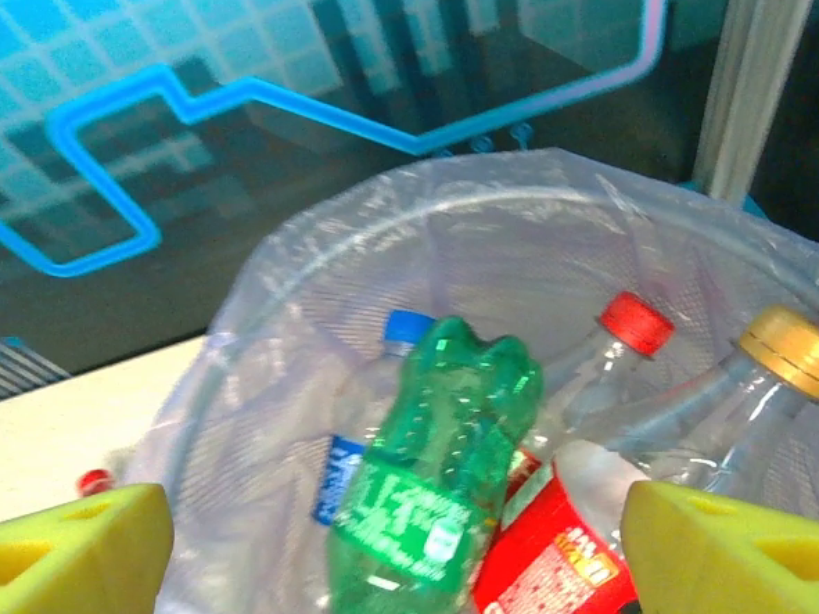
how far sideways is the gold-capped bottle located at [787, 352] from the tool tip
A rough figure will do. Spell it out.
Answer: Right by thirteen centimetres.
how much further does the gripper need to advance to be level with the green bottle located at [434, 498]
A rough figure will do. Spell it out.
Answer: Eight centimetres.
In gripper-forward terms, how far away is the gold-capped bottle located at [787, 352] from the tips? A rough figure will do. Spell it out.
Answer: Eight centimetres.
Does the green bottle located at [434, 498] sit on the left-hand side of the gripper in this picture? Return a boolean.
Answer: False
